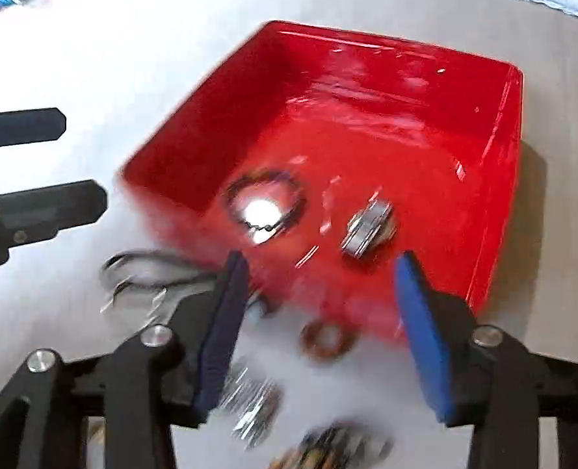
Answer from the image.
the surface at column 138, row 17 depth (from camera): 55.0 cm
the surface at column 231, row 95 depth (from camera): 34.0 cm
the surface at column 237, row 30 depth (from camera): 47.0 cm
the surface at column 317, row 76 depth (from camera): 37.7 cm
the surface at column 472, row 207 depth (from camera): 28.3 cm
